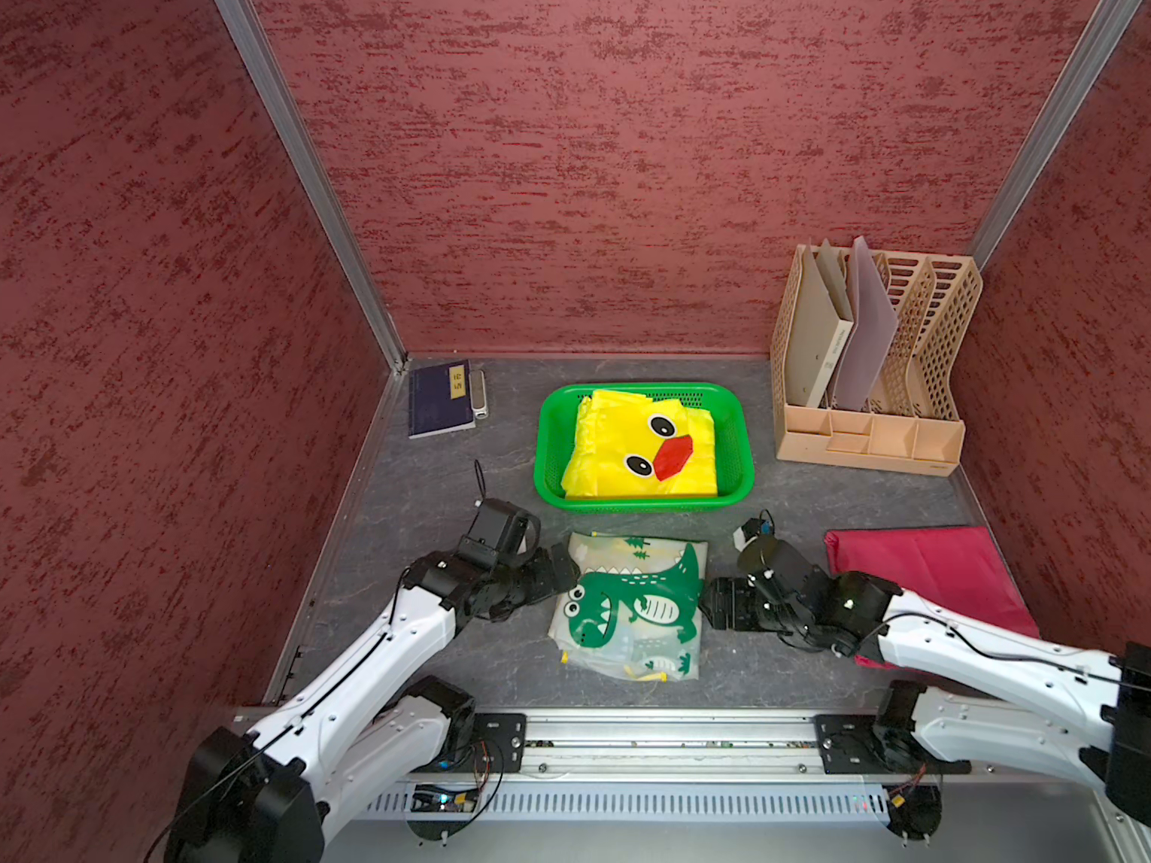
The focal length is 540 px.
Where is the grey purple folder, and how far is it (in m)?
(875, 323), 0.952 m
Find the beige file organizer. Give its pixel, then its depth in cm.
(867, 355), 102.0 cm
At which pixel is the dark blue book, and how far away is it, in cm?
(440, 398), 114.3 cm
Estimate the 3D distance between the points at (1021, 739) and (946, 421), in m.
0.636
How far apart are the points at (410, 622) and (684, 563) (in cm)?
46.5
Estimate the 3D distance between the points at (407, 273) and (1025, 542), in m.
1.248
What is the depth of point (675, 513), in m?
0.983
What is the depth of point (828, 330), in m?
0.886
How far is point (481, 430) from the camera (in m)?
1.104
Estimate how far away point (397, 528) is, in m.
0.967
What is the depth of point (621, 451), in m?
1.016
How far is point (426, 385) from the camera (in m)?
1.165
